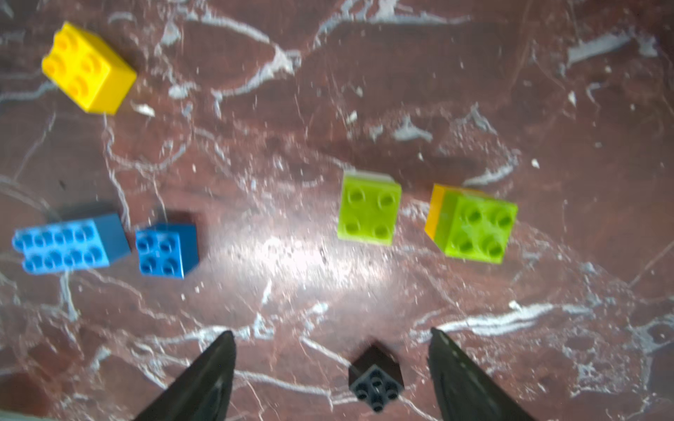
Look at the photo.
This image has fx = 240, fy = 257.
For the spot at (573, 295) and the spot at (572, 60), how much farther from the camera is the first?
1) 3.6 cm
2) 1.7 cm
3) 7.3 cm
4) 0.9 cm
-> 1) 3.6 cm
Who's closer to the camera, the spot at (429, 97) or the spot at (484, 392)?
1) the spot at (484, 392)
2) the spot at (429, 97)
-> 1) the spot at (484, 392)
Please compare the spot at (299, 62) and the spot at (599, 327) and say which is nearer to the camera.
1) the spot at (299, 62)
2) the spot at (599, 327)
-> 1) the spot at (299, 62)
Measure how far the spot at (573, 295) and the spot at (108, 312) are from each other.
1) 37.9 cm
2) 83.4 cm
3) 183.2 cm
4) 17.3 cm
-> 1) 37.9 cm
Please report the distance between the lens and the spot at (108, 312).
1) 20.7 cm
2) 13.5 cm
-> 1) 20.7 cm
